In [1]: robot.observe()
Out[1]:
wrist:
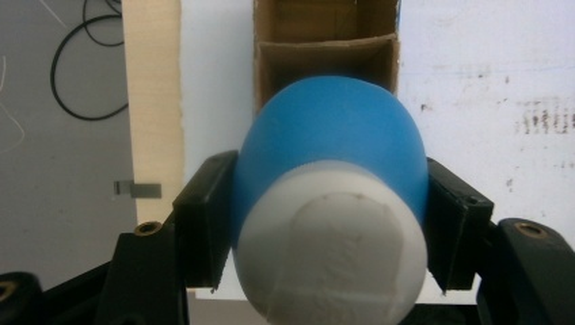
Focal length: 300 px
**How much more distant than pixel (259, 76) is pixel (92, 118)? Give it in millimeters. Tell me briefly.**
In this image, pixel (92, 118) is behind pixel (259, 76) by roughly 851mm.

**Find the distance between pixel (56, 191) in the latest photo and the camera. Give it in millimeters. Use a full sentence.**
By my estimate, pixel (56, 191) in the latest photo is 1096mm from the camera.

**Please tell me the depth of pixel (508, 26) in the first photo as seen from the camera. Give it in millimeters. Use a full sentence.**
In camera coordinates, pixel (508, 26) in the first photo has a depth of 344mm.

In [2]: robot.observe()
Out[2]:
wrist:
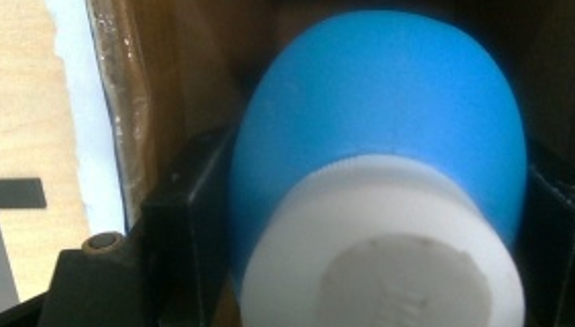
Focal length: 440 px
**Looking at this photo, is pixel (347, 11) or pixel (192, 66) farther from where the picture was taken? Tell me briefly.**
For pixel (347, 11) versus pixel (192, 66), the deeper object is pixel (347, 11).

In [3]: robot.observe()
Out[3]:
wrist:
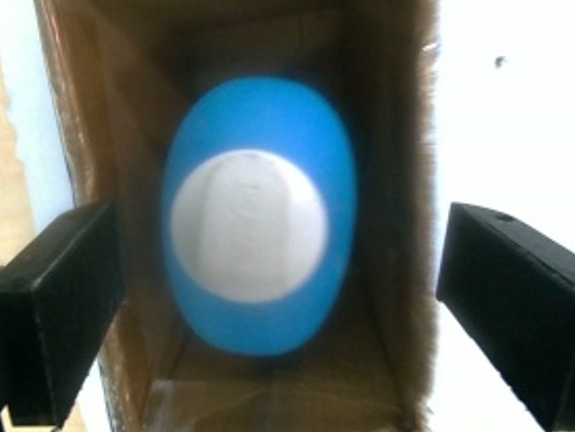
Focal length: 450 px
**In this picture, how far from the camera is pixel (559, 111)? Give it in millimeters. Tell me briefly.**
Pixel (559, 111) has a depth from the camera of 274mm.

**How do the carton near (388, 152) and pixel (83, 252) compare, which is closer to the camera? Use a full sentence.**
Between the carton near (388, 152) and pixel (83, 252), the one more in the foreground is pixel (83, 252).

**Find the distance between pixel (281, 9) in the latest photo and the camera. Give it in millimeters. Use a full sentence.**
Along the camera's viewing axis, pixel (281, 9) in the latest photo is 238mm out.

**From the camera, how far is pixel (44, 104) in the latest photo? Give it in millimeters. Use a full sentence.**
From the lens, pixel (44, 104) in the latest photo is about 279mm away.

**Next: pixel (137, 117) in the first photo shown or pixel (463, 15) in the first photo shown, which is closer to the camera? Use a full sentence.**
Between pixel (137, 117) in the first photo shown and pixel (463, 15) in the first photo shown, the one closer to the camera is pixel (463, 15) in the first photo shown.

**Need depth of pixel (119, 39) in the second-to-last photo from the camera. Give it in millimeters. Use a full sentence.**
Pixel (119, 39) in the second-to-last photo has a depth from the camera of 79mm.

